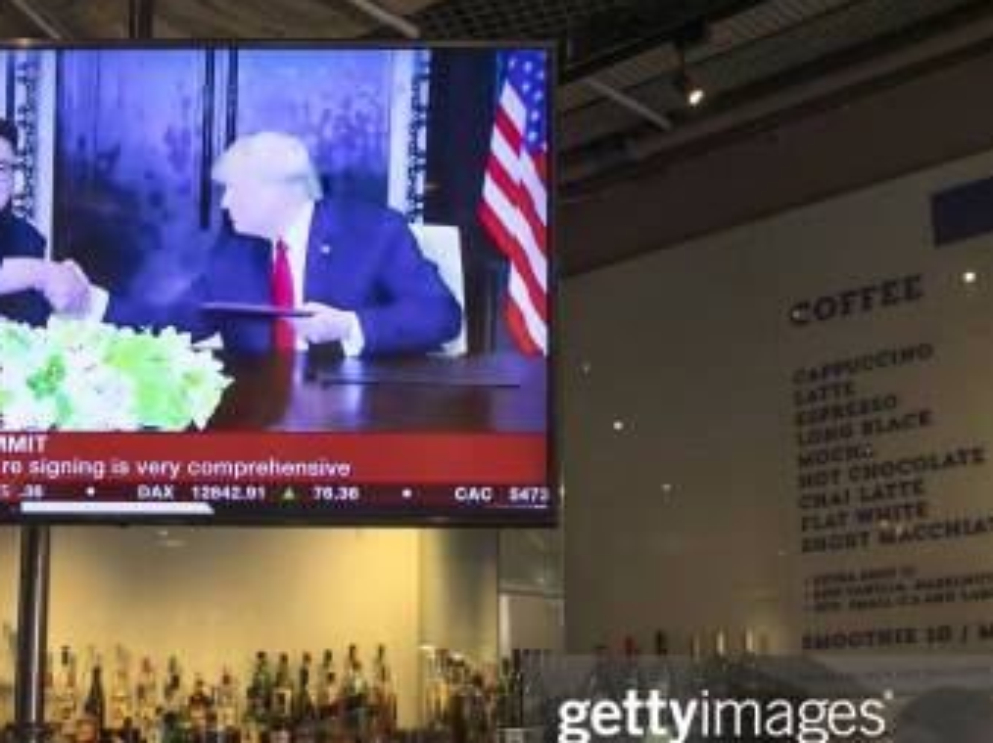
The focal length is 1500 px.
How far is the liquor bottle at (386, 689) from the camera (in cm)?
445.9
